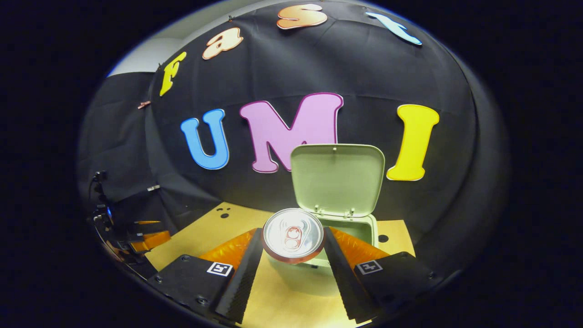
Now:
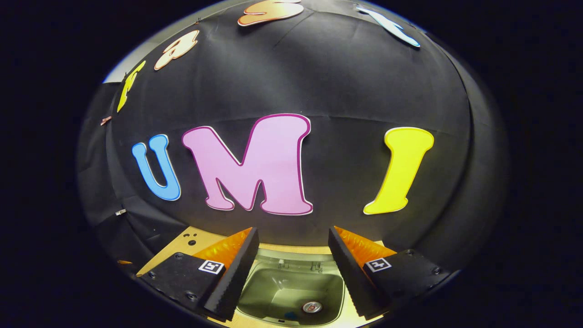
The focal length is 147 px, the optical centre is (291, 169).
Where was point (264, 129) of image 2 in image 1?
[309, 103]
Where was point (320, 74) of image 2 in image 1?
[347, 67]
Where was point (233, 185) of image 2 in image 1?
[281, 147]
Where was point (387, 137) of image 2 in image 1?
[399, 111]
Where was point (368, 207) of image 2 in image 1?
[390, 172]
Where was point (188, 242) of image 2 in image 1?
[221, 215]
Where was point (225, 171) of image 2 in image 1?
[276, 135]
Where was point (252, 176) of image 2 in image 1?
[298, 139]
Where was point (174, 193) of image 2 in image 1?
[221, 161]
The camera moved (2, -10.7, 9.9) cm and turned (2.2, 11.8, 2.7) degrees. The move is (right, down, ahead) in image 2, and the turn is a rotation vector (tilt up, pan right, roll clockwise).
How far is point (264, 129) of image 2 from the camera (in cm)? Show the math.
Same point in image 1: (309, 103)
Lens distortion: too large to triangulate
Depth ≈ 29.5 cm
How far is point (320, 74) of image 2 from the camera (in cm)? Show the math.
Same point in image 1: (347, 67)
Lens distortion: too large to triangulate
Depth ≈ 23.3 cm
